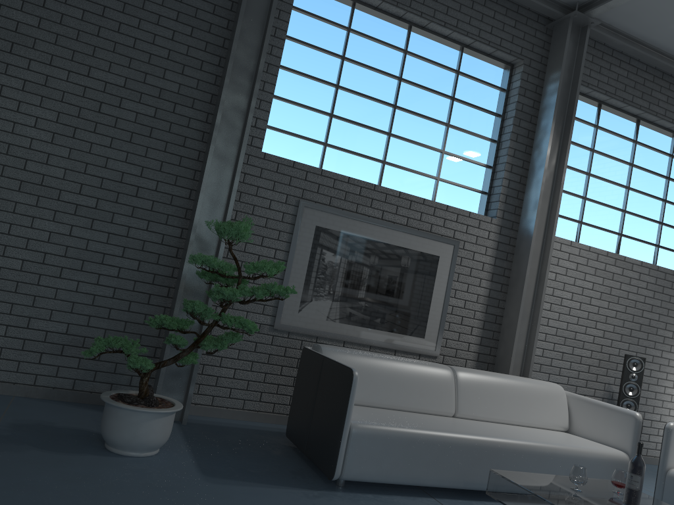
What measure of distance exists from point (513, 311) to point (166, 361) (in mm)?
3044

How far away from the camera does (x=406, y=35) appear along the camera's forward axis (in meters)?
5.10

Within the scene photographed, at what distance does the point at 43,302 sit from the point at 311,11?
3.02m

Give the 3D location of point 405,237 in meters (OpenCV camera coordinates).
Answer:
(0.57, -0.13, 4.85)

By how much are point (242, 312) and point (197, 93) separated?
1.63 m

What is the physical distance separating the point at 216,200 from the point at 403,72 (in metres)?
2.11

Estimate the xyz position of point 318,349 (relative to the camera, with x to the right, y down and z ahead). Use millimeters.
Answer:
(-124, 642, 3861)

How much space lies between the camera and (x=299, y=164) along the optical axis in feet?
14.8

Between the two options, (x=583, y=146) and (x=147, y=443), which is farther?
(x=583, y=146)

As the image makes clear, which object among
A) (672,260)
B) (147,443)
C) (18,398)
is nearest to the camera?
(147,443)

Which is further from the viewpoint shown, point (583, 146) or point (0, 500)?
point (583, 146)

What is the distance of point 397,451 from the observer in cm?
327

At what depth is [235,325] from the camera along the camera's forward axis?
10.2ft

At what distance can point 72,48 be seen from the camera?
3911mm

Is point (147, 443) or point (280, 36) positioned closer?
point (147, 443)

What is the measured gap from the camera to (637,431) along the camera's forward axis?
3.98 metres

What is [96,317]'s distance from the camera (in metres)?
3.97

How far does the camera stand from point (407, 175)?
510 centimetres

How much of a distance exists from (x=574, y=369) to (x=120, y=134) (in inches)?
177

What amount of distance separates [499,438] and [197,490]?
1843 mm

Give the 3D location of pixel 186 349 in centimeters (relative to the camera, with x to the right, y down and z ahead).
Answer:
(-83, 53, 321)

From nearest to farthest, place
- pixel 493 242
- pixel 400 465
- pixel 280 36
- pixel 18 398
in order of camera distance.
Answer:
1. pixel 400 465
2. pixel 18 398
3. pixel 280 36
4. pixel 493 242

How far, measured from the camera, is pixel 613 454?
391 cm
